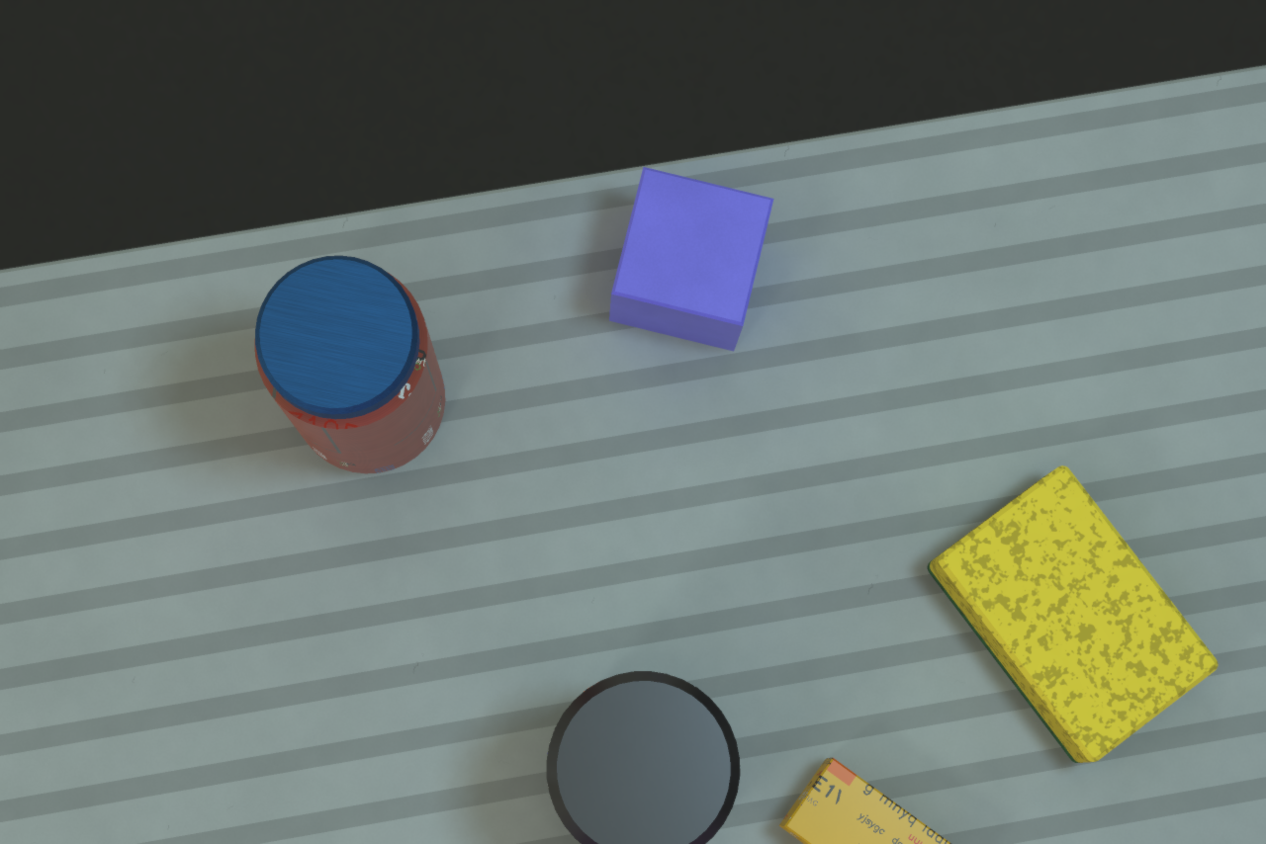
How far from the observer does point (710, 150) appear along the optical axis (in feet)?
6.087

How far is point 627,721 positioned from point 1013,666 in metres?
0.187

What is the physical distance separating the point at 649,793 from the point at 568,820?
3.2 centimetres

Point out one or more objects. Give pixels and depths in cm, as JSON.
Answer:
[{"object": "can", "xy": [643, 763], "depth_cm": 85.9}, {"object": "block", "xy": [689, 259], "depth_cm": 94.6}]

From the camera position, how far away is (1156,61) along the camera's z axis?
6.160ft

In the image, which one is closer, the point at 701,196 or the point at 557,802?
the point at 557,802

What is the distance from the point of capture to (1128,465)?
994 millimetres

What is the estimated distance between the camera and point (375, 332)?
2.777 ft

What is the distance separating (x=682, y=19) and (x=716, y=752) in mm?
1112

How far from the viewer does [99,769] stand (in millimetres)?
961

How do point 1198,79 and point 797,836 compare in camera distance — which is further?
point 1198,79

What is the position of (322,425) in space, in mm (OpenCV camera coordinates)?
(-118, 1, 860)

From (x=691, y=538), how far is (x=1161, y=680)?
0.679 ft

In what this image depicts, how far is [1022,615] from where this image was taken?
37.33 inches

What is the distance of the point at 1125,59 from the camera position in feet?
6.159

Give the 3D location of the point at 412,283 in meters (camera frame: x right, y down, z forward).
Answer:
(-0.097, -0.061, 0.999)

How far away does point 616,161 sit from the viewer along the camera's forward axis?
72.90 inches

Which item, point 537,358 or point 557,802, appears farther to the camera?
point 537,358
